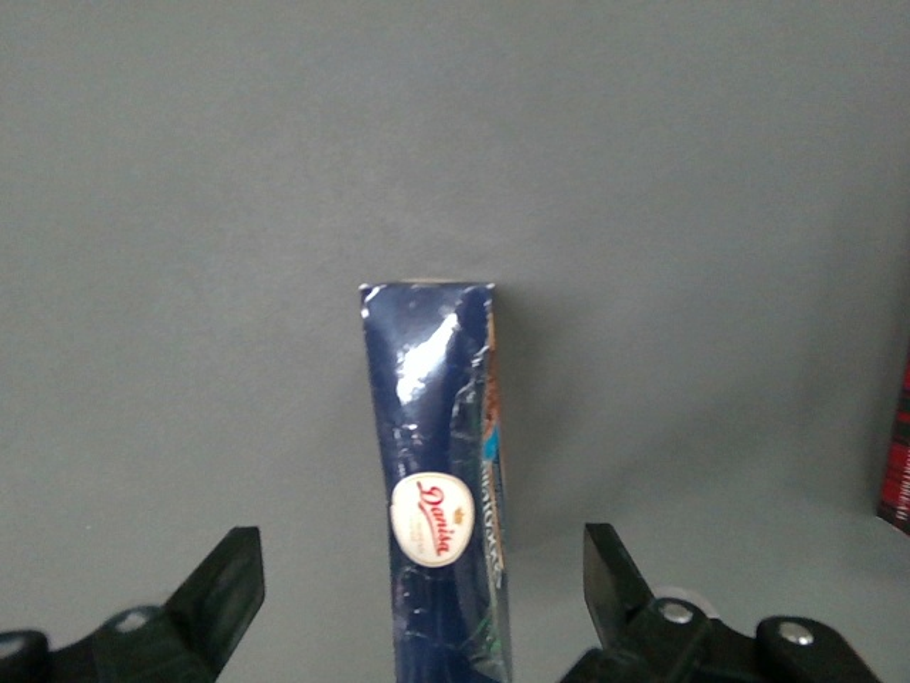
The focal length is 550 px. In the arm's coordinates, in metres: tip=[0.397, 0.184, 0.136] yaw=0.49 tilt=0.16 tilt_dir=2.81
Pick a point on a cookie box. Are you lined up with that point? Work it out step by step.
Cookie box: pixel (442, 483)
Spot straight below the gripper: (428, 504)
Offset right in the picture: about 0.005 m
Offset up in the picture: about 0.007 m
Picture right, in the arm's axes = (cos(yaw), sin(yaw)) = (cos(0.49), sin(0.49)) = (0.882, 0.471)
Picture up, in the arm's axes = (-sin(yaw), cos(yaw)) = (-0.471, 0.882)
Move = offset right * picture right + offset up * picture up = 0.005 * (0.882, 0.471) + 0.007 * (-0.471, 0.882) = (0.001, 0.009) m
Goal = tip + move = (0.397, 0.184) + (0.001, 0.009) = (0.398, 0.193) m
Length of the move = sqrt(0.001^2 + 0.009^2) = 0.009 m
Lined up (within 0.02 m)? 0.009 < 0.02, so yes
